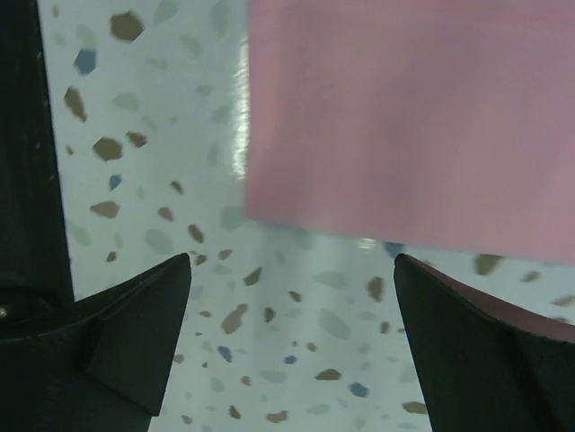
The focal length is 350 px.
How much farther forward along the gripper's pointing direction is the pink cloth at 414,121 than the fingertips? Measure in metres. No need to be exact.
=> 0.08 m from the fingertips.
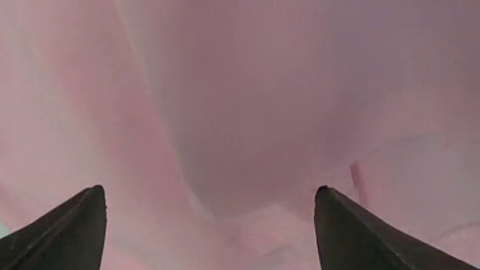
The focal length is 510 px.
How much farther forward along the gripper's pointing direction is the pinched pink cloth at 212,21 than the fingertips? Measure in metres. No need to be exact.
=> 0.05 m from the fingertips.
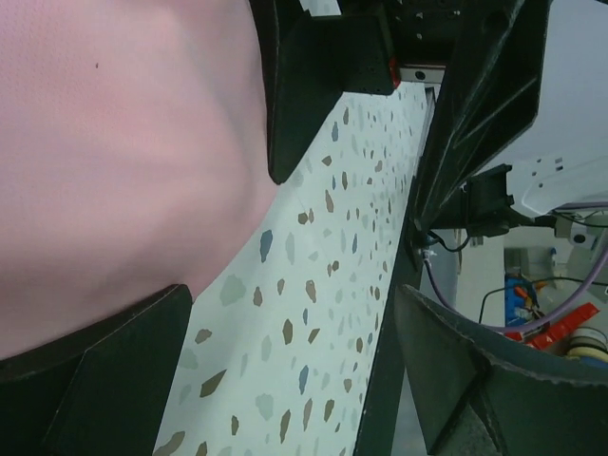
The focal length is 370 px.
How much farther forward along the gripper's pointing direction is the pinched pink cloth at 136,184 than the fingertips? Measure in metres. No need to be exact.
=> 0.02 m from the fingertips.
